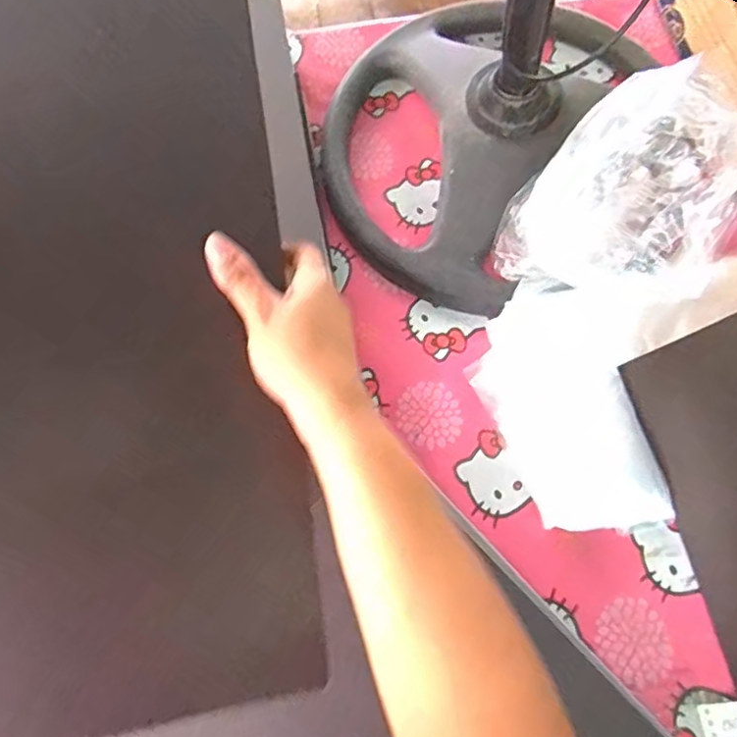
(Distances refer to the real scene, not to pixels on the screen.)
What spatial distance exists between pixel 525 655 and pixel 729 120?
18.96 inches

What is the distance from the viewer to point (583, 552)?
528mm

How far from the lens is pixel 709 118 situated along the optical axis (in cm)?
52.4

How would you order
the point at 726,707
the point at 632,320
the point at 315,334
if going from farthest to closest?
the point at 632,320
the point at 726,707
the point at 315,334

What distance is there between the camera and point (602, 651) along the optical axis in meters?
0.498

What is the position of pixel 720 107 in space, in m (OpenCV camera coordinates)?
(0.305, -0.226, 0.516)

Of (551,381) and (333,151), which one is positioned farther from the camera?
(333,151)

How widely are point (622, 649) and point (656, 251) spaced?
34.6 cm

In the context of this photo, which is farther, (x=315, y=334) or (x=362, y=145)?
(x=362, y=145)

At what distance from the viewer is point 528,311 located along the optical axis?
59.9 centimetres

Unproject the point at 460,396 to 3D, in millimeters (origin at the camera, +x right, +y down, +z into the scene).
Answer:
(90, 28, 587)

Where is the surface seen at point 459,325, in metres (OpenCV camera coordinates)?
(0.093, -0.044, 0.612)

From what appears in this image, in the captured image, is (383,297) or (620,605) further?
(383,297)

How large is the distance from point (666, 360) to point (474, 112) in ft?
0.997

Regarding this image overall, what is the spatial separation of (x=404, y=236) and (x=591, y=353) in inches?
9.09

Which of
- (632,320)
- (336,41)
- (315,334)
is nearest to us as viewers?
(315,334)

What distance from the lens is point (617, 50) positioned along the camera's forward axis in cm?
72.1

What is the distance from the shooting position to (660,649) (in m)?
0.499

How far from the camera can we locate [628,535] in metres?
0.528

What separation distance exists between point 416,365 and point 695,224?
0.283m

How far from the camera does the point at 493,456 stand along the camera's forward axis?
56.3cm

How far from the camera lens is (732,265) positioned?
588 mm

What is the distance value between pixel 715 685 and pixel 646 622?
6.5 cm
